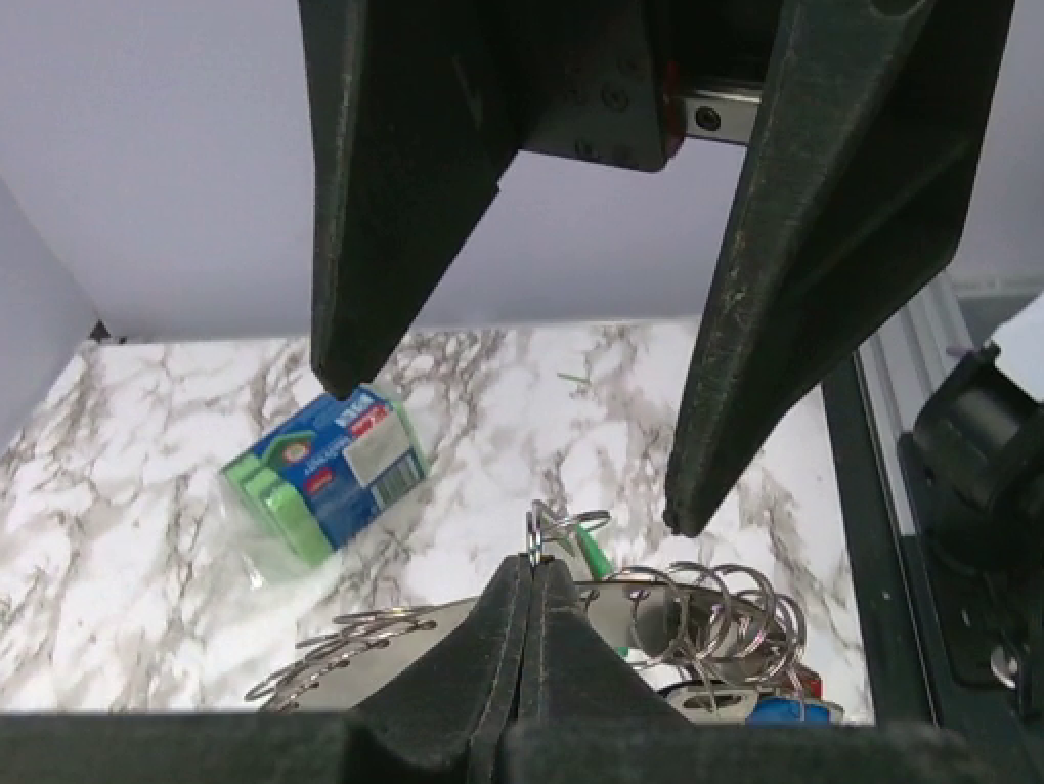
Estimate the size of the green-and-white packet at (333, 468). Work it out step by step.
Real size ≈ 12.5 cm
Edges: (258, 523), (406, 416)
Size in the image = √((406 - 258)² + (523 - 416)²) = 183 px
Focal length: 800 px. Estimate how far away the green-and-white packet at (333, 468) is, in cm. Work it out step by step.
Depth = focal length × real size / size in the image = 800 × 12.5 / 183 = 54.6 cm
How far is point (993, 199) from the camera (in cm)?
66.1
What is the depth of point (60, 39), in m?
0.618
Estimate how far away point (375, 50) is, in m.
0.138
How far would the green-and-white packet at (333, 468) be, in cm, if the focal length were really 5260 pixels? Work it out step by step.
Depth = focal length × real size / size in the image = 5260 × 12.5 / 183 = 359.3 cm
